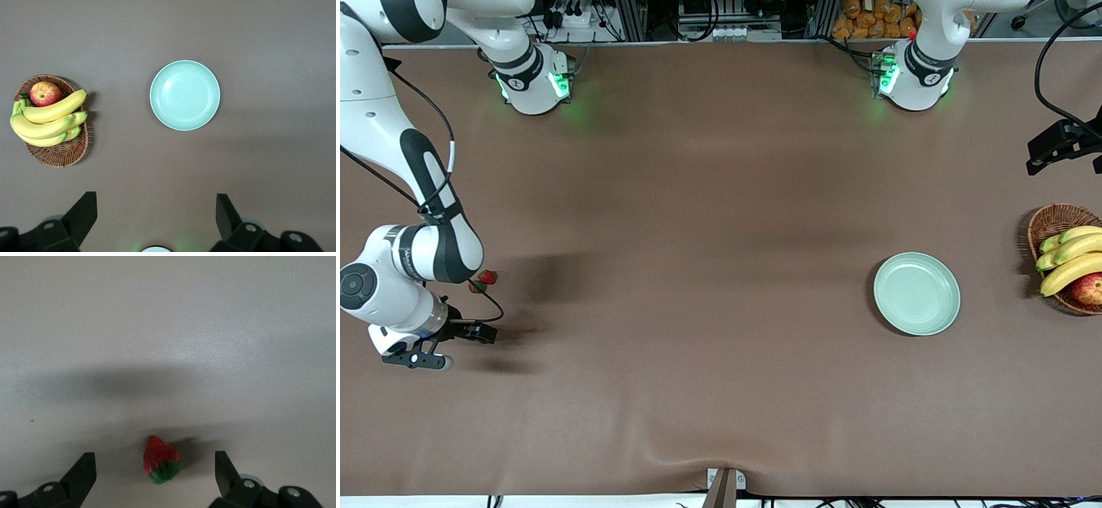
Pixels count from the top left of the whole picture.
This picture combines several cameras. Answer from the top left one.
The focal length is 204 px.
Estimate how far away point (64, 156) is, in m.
0.637
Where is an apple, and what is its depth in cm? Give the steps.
Pixel: (45, 93)
Edges: (42, 81), (48, 105)
Size in pixels = √((48 − 42)² + (105 − 81)²) = 25 px
Physical size ≈ 6.5 cm
Distance = focal length × physical size / size in pixels = 204 × 6.5 / 25 = 53.0 cm
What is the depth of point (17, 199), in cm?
69.1
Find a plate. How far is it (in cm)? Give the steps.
Pixel: (158, 105)
Edges: (149, 95), (220, 95)
Size in pixels = 220 − 149 = 71 px
Physical size ≈ 20.0 cm
Distance = focal length × physical size / size in pixels = 204 × 20.0 / 71 = 57.5 cm
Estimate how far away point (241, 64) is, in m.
0.578
